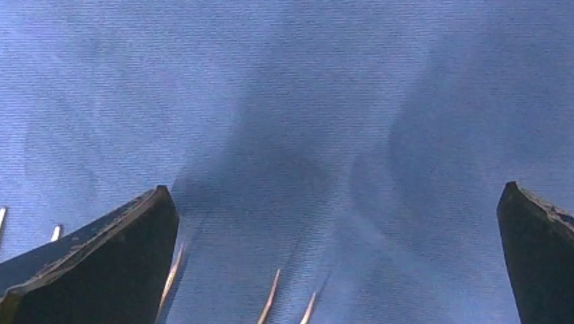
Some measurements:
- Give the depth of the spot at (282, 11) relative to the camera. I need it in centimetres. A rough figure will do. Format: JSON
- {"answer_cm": 15}
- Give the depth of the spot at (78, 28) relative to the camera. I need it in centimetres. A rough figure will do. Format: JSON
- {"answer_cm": 15}
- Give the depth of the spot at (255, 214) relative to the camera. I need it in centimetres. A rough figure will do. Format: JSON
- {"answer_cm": 16}
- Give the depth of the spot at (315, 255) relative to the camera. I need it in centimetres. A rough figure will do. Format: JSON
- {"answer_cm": 16}
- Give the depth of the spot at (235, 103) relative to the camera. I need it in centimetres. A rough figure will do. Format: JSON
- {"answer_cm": 15}
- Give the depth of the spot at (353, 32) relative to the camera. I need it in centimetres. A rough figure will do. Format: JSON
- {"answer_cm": 15}
